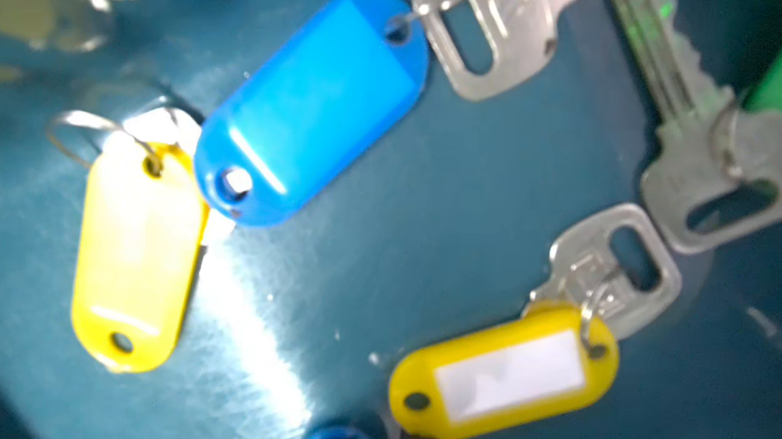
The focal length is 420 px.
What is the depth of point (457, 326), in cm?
9.2
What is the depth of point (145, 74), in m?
0.08
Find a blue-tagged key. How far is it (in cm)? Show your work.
Location: (338, 83)
Endpoints: (212, 206), (388, 37)
Apparent span = √((388 − 212)² + (206 − 37)²) = 244 px
Actual span ≈ 4.2 cm
Depth = focal length × actual span ÷ apparent span = 420 × 4.2 ÷ 244 = 7.2 cm
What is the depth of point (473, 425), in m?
0.09
